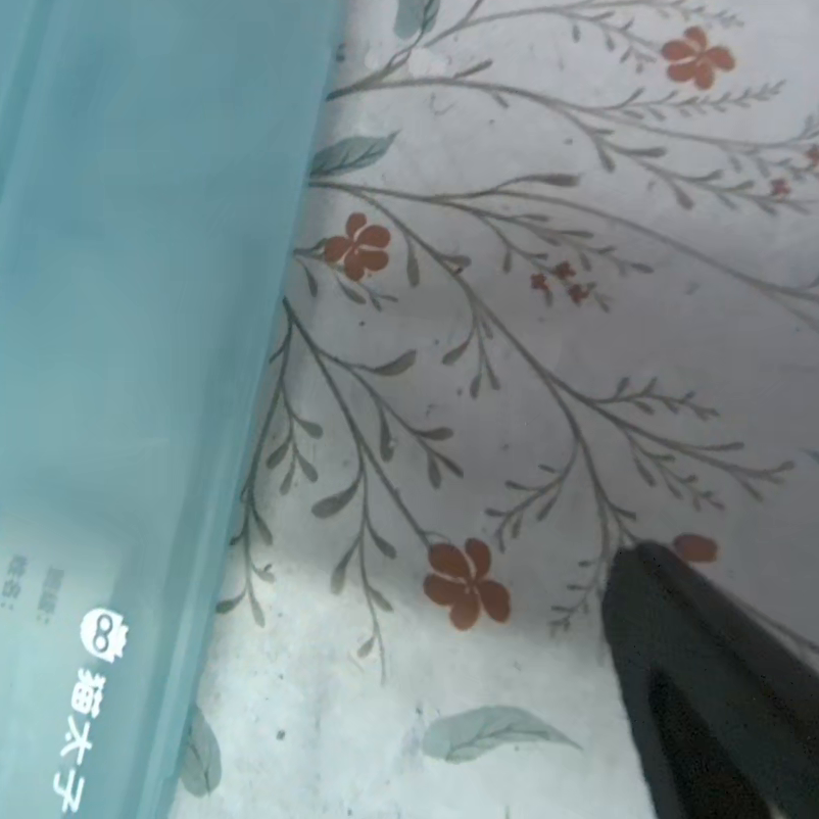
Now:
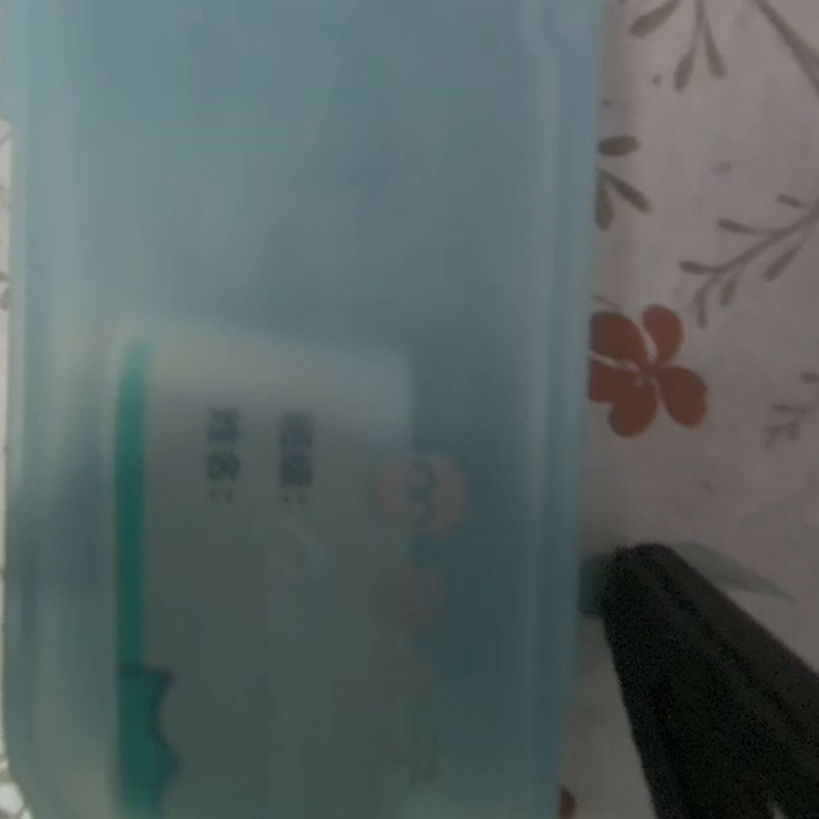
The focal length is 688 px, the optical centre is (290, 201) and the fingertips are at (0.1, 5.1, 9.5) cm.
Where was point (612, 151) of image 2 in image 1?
[436, 437]
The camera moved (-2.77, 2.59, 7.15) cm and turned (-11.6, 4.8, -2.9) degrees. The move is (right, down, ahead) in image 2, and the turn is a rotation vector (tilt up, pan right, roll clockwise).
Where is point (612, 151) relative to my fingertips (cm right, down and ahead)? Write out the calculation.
Match in image 1: (436, 437)
Lens distortion: small
Corrected for the turn = (436, 437) rotated by (11.6, -4.8, 2.9) degrees = (363, 293)
Shift in x = 363 - 612 = -249 px
Pixels from centre = 363 - 290 = 73 px
Depth = (focal length · move right - pixels from centre · move ahead) / shift = (688 · (-2.77) - 73 · 7.15) / (-249) = (-1905.76 - 521.95) / (-249) = -2427.71 / (-249) = 9.7 cm
Right of the camera = (x - centre x) · depth / focal length = (612 - 290) · 9.7 / 688 = 4.5 cm
Down from the camera = (y - centre y) · depth / focal length = (151 - 201) · 9.7 / 688 = -0.7 cm
From the fingertips = (right, down, depth) - fingertips = (4.5, -0.7, 9.7) - (0.1, 5.1, 9.5) = (4.4, -5.8, 0.2) cm
Would the fingertips close on that exact spot? no
